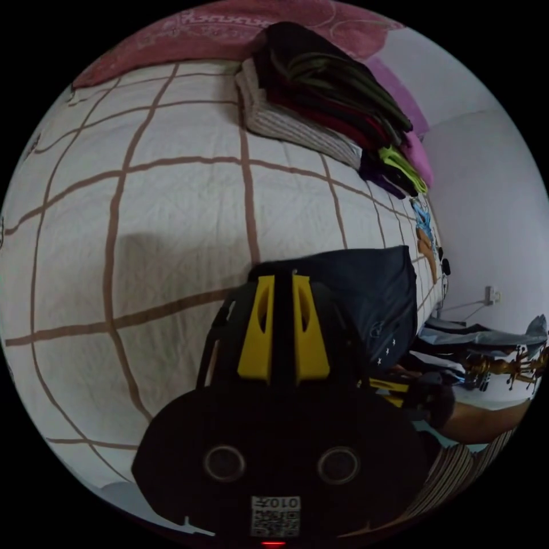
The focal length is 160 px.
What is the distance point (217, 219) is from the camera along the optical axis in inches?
7.70

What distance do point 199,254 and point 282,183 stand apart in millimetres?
186

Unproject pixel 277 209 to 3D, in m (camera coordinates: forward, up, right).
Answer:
(0.240, 0.112, 0.001)

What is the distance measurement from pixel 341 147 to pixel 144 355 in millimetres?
529

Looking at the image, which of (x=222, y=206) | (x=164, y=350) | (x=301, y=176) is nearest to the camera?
(x=164, y=350)

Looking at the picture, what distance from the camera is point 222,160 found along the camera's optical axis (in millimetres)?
201

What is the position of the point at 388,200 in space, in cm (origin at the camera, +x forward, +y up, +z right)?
(47.7, 30.4, 42.7)

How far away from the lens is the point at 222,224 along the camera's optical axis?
0.198 m

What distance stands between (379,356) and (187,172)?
1.842 feet

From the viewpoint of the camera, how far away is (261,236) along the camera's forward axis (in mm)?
223

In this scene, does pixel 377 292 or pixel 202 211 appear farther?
pixel 377 292

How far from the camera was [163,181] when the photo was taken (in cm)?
16.0

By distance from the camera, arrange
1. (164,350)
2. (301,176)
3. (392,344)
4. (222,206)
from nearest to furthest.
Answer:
(164,350)
(222,206)
(301,176)
(392,344)

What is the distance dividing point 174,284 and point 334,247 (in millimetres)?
271

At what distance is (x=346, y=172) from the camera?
35.2cm

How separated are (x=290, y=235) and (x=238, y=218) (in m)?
0.084

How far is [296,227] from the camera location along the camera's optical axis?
0.254 meters

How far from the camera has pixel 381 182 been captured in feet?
1.347

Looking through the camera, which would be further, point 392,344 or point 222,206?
point 392,344

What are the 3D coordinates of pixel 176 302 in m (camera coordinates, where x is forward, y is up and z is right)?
(0.164, -0.025, -0.116)

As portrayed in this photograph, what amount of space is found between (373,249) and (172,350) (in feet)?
1.423

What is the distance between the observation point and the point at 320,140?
0.857 feet

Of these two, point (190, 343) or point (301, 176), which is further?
point (301, 176)
